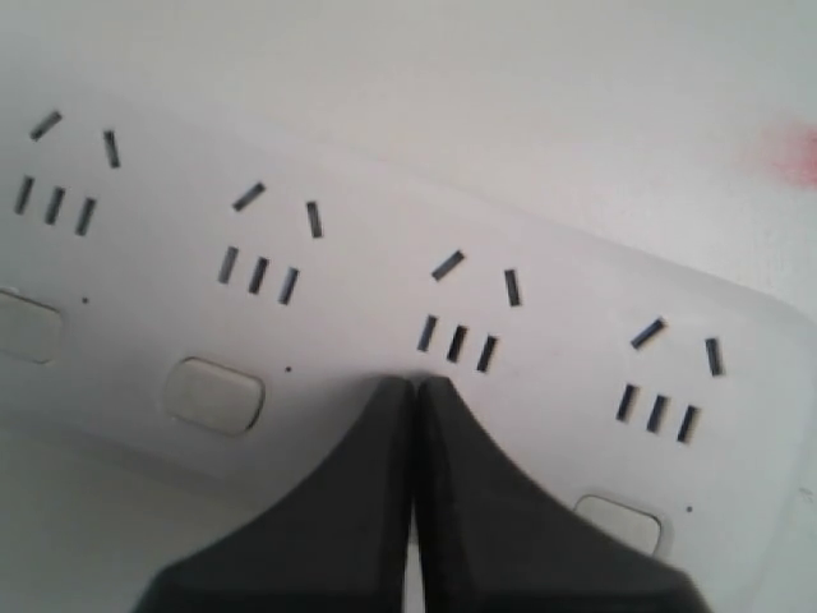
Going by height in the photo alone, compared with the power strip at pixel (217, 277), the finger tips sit lower.
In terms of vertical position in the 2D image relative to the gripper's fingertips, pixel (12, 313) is further up.
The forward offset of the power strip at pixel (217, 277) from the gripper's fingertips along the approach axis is 2 centimetres.
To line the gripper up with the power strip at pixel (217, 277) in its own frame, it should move 4 centimetres left and 3 centimetres up.
